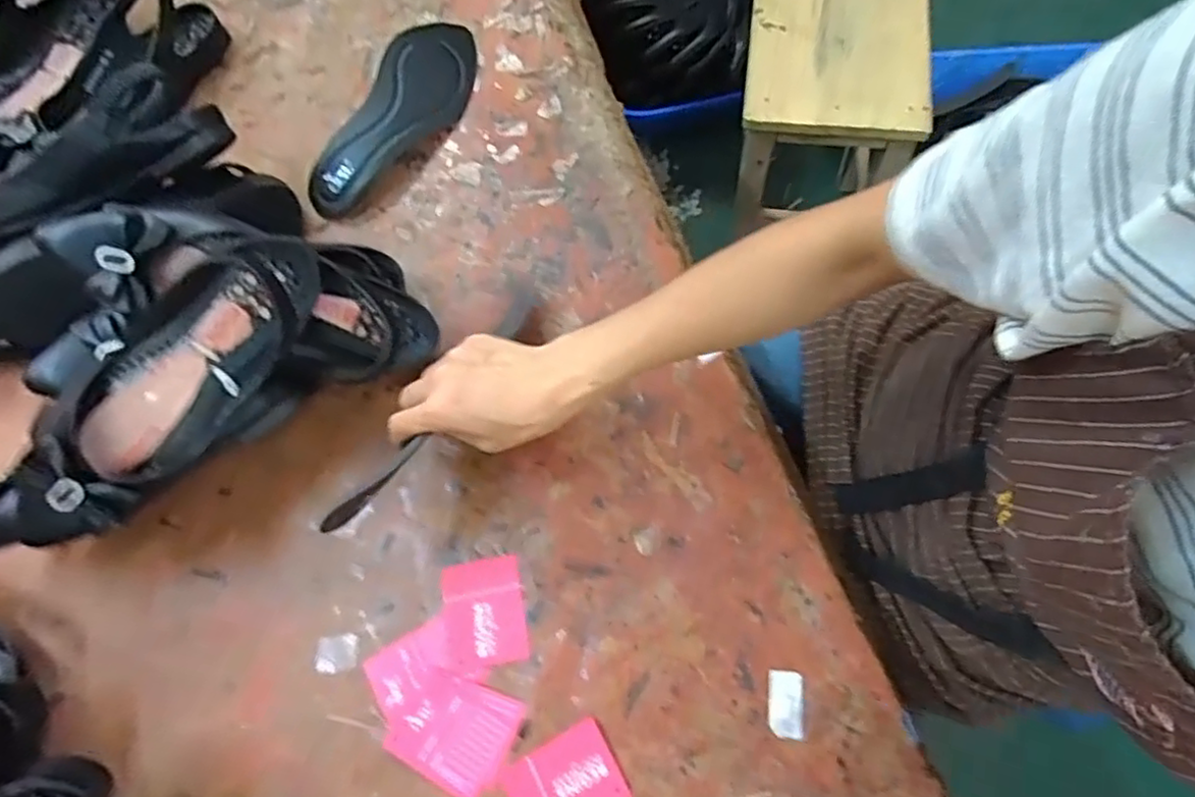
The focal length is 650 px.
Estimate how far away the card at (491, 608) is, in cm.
47.3
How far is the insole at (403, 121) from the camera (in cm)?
61.6
